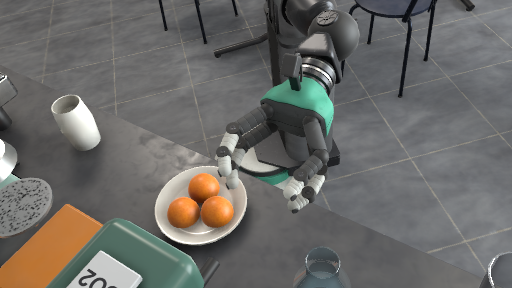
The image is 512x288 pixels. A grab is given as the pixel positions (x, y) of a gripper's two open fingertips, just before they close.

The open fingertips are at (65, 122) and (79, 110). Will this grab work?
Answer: No

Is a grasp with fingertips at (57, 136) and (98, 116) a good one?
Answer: No

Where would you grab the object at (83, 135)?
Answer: [[51, 126], [92, 106]]

